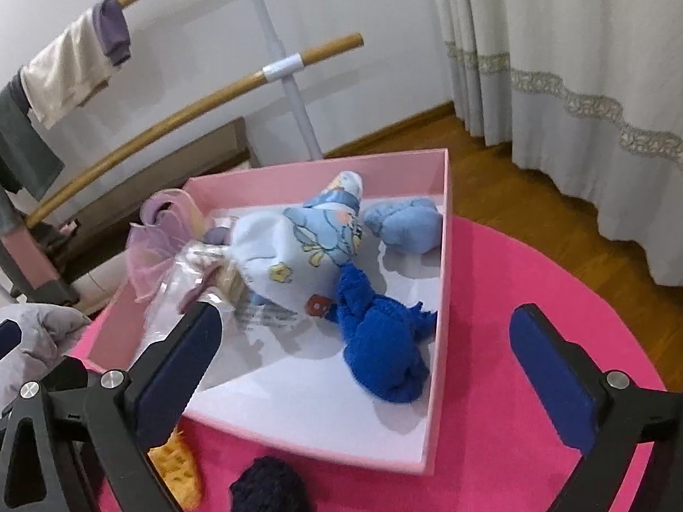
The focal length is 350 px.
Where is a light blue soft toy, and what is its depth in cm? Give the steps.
Location: (409, 227)
Endpoints: (371, 231), (442, 223)
Span in pixels = √((442 − 371)² + (231 − 223)²) = 71 px
Physical span ≈ 5.1 cm
Depth = focal length × physical span ÷ span in pixels = 350 × 5.1 ÷ 71 = 25.1 cm
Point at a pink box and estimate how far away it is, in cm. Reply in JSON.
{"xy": [297, 398], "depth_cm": 19.7}
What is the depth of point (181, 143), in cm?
134.4
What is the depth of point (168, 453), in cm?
15.5
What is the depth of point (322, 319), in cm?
23.7
